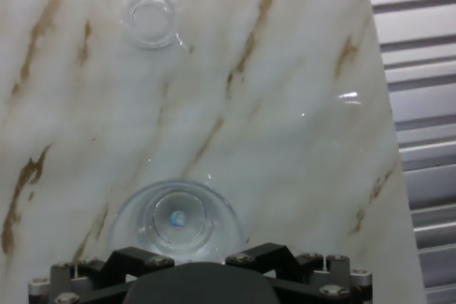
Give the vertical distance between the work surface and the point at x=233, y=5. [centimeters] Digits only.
0.0

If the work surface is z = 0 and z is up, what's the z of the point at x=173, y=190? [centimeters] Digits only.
1.8

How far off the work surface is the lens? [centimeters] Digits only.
41.1

